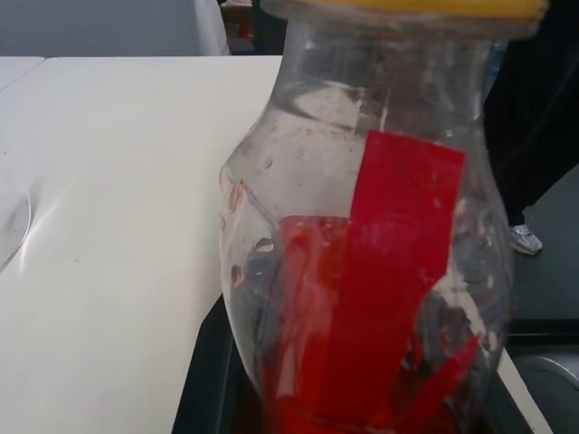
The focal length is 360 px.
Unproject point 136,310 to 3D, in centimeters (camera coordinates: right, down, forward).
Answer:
(-7.8, 4.7, 17.9)

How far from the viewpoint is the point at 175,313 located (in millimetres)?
178

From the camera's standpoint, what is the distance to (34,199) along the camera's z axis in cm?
23.9

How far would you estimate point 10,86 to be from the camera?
401 mm

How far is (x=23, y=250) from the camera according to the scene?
0.679 ft

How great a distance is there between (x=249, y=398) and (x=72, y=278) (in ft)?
0.57

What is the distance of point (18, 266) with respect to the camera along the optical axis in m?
0.20

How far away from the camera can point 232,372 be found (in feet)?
0.20

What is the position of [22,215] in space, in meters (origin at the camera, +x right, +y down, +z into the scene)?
(-0.169, -0.002, 0.221)

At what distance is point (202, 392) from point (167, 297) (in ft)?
0.45

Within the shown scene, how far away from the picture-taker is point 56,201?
0.24m

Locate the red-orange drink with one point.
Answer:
[362,344]

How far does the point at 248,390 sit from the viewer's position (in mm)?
63
